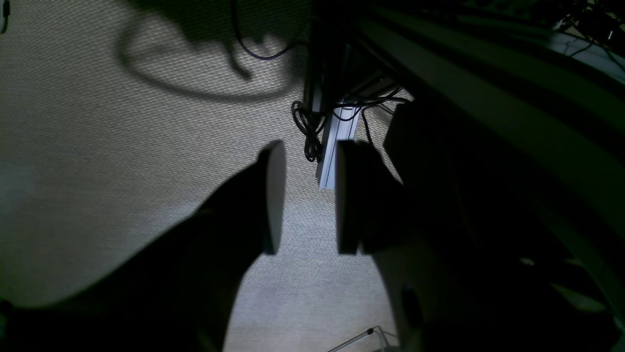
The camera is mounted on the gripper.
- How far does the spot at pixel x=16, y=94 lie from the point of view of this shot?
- about 0.514 meters
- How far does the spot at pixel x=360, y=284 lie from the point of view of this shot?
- about 0.957 meters
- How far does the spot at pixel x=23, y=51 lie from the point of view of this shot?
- about 0.471 meters
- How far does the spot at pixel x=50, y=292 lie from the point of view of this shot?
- about 0.914 meters
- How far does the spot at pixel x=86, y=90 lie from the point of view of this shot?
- about 0.517 meters
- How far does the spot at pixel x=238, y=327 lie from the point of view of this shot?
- about 1.122 meters
